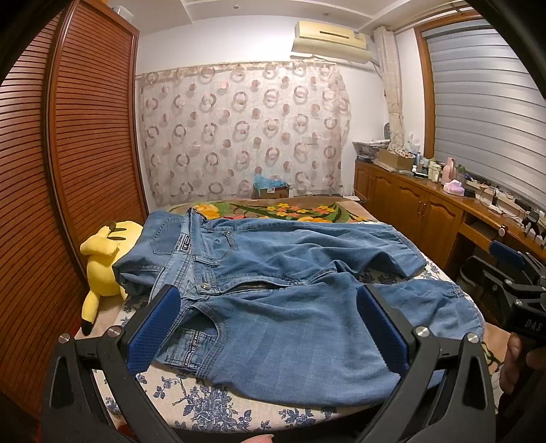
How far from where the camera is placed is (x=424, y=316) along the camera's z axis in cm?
25.4

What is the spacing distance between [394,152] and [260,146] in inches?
51.85

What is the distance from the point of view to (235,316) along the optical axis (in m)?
0.27

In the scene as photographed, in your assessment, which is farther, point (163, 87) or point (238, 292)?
point (163, 87)

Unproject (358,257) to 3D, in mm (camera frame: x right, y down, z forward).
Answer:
(173, 53, 372)

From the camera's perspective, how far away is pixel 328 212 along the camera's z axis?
1.35 m

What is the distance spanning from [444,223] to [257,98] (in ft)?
6.36

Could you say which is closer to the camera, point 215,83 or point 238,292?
point 238,292

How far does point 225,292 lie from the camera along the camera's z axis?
331mm

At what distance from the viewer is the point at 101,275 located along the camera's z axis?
0.49 m

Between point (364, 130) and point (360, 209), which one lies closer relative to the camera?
point (360, 209)

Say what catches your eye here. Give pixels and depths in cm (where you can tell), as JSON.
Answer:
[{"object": "yellow plush toy", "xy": [102, 258], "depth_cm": 50.5}, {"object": "louvred wardrobe", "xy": [68, 170]}, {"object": "flowered blanket", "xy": [283, 210], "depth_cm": 140.4}, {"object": "bed", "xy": [218, 405], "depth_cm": 16.8}, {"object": "wooden counter", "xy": [443, 204], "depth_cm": 103.0}]

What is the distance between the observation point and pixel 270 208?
55.92 inches

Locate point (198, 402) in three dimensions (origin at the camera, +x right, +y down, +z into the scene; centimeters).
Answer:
(-7.7, 19.6, 16.8)

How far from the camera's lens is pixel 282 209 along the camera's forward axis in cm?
140.5

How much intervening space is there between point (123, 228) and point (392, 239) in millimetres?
940

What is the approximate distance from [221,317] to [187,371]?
92 millimetres

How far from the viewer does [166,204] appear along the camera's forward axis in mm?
2118
